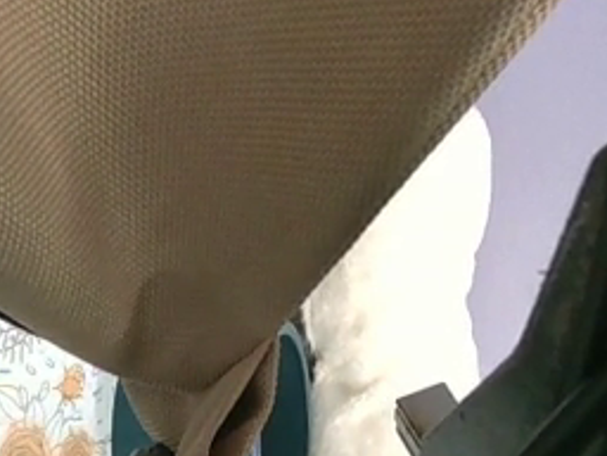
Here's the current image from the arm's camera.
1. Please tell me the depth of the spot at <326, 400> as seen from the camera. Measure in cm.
61 cm.
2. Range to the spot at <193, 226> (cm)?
13 cm.
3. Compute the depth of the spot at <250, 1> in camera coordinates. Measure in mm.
113 mm.
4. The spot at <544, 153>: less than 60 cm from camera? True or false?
False.
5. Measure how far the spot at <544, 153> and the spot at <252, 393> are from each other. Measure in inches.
33 in.
